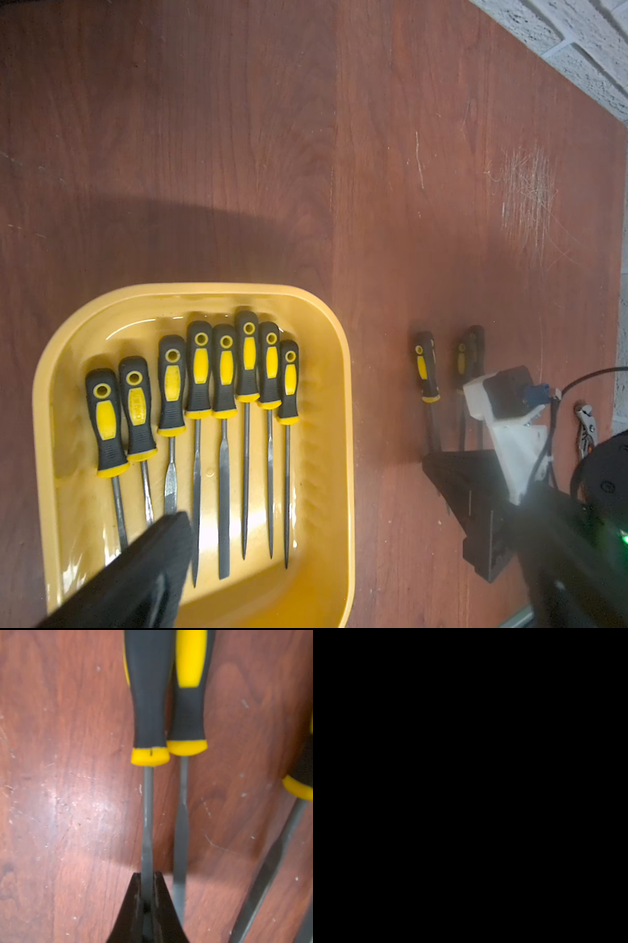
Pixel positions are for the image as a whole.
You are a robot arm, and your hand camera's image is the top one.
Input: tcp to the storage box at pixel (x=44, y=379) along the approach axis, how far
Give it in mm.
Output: The forward offset of the storage box at pixel (x=44, y=379) from the gripper's fingertips along the gripper's axis is 67 mm.
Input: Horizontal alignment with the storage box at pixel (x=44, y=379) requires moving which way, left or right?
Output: Compared with the jaws, the storage box at pixel (x=44, y=379) is off to the left.
